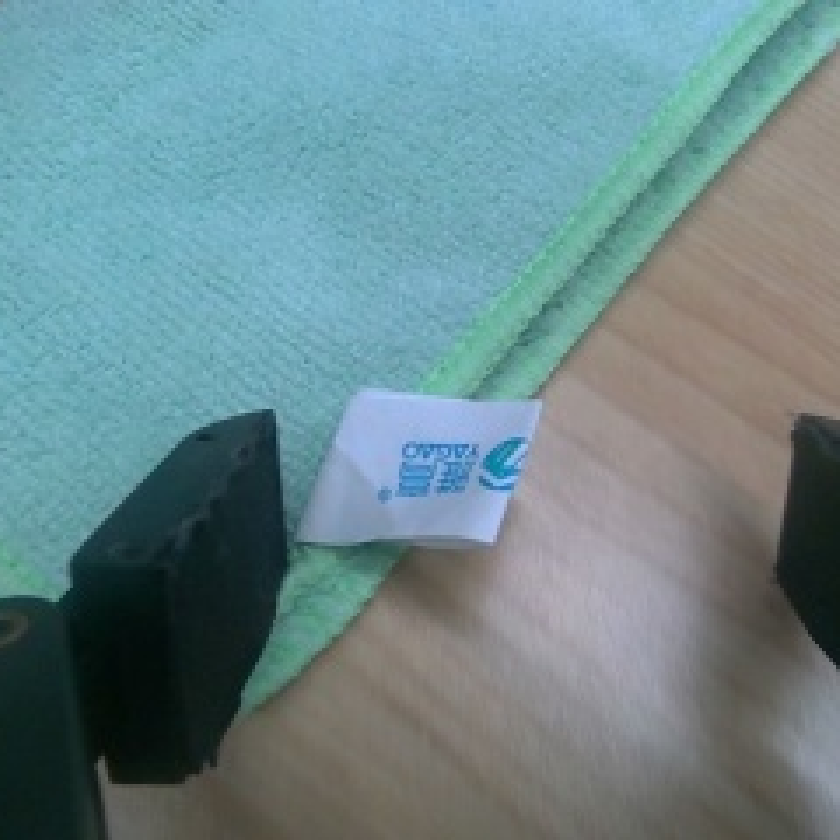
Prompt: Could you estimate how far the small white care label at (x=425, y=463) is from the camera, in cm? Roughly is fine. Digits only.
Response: 9

